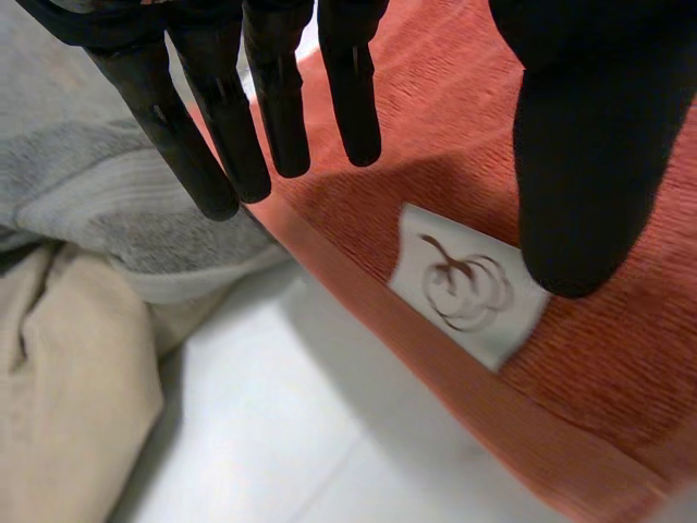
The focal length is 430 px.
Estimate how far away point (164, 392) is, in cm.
21.7
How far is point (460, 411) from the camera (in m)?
0.116
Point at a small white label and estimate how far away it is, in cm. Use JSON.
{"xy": [461, 277], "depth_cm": 12.9}
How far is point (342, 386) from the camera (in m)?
0.163
